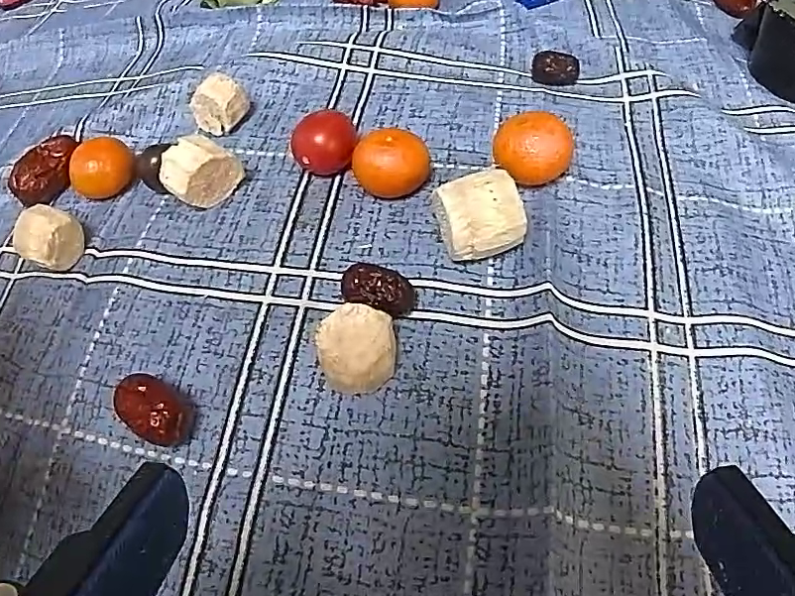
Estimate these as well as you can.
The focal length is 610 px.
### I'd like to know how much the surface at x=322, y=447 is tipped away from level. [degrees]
about 0 deg

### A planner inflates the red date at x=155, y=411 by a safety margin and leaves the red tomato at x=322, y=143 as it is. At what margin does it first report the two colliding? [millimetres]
about 117 millimetres

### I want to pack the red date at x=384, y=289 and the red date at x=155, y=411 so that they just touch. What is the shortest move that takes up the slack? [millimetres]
about 69 millimetres

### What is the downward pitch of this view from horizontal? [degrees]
about 54 deg

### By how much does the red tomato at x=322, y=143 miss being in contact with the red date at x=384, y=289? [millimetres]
about 64 millimetres

